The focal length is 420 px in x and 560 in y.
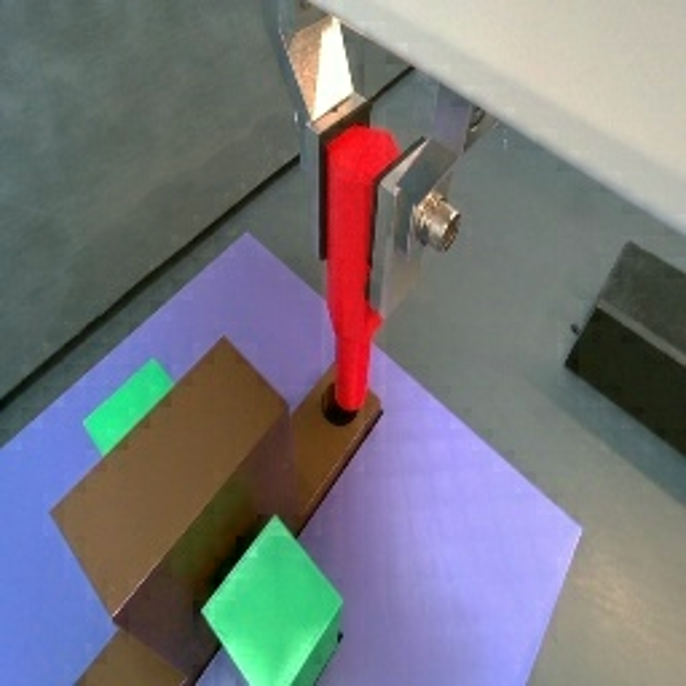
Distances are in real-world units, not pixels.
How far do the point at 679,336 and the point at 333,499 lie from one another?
10.90 inches

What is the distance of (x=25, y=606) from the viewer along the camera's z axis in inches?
6.73

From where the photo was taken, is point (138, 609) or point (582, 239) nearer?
point (138, 609)

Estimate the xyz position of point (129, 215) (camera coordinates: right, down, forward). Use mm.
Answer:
(-157, -75, 319)

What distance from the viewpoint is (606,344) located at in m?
0.272

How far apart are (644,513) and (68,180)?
1.359ft

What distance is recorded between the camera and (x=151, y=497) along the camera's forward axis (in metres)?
0.111

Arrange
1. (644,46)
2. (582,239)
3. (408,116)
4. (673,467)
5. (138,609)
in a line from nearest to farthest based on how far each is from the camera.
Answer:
(644,46) < (138,609) < (673,467) < (582,239) < (408,116)

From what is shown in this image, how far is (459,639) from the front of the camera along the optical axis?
0.558 feet

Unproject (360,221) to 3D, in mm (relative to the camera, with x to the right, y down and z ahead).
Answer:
(8, -28, 125)

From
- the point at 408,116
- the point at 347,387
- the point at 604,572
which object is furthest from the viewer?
the point at 408,116

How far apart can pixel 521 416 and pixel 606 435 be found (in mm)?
56

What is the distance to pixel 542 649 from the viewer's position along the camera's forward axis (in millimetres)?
217

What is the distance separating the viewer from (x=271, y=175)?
1.314ft

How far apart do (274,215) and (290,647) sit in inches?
11.78

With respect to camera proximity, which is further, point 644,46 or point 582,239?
point 582,239

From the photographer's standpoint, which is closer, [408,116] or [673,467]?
[673,467]

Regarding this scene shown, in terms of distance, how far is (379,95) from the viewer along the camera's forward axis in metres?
0.475

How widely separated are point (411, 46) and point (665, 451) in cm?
30.0

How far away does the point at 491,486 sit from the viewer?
201mm

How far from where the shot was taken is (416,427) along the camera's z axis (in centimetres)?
21.5

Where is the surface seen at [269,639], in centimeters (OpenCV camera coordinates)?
(-1.9, 6.3, 11.9)

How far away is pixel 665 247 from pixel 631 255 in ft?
0.292
